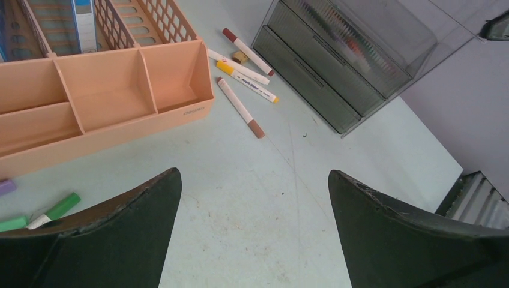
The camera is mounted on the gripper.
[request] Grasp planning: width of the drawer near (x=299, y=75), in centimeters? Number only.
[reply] 4.8
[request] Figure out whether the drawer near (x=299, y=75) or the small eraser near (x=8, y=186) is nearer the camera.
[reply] small eraser
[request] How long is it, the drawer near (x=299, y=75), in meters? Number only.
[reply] 0.238
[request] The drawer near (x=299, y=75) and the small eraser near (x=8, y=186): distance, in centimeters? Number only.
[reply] 42.3
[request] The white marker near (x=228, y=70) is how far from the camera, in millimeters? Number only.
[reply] 443
